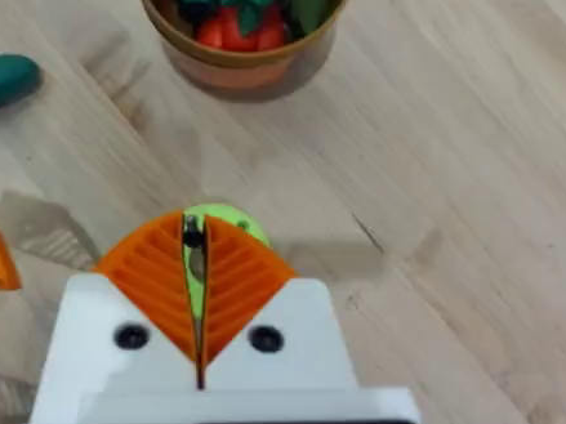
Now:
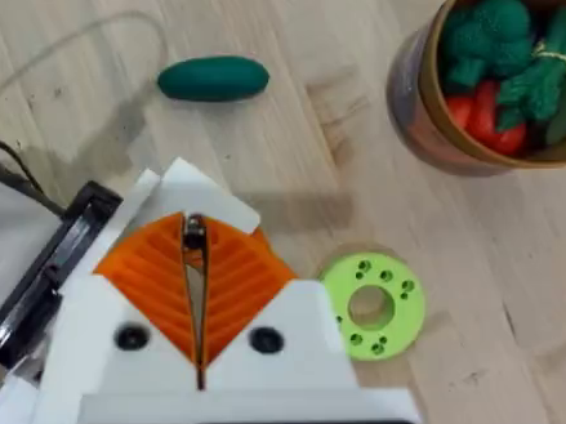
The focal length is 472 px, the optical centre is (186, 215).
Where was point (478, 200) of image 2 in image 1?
[290, 119]
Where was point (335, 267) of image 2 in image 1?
hidden
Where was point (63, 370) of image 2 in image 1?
on the gripper
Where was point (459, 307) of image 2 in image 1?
[310, 232]
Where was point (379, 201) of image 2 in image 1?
[193, 153]
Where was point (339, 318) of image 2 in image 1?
hidden
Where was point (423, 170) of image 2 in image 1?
[225, 108]
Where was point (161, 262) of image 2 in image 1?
on the gripper
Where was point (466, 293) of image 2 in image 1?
[311, 216]
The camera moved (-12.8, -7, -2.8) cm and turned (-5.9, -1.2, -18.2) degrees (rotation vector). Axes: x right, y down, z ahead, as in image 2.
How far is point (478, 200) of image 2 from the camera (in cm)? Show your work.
In image 1: (290, 119)
Lens distortion: small
With the camera's turn undone = (290, 119) rotated by (5.9, 1.2, 18.2) degrees = (336, 108)
Parallax in x = 336 - 478 = -142 px
Pixels from centre = 336 - 186 = 150 px
Depth = (focal length × move right - pixels from centre × move ahead) / parallax = (472 × (-12.8) - 150 × (-2.8)) / (-142) = (-6041.6 - (-420)) / (-142) = -5621.6 / (-142) = 39.6 cm
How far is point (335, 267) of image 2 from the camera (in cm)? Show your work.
In image 1: hidden, so can't triangulate
Depth by eye ≈ 38.4 cm
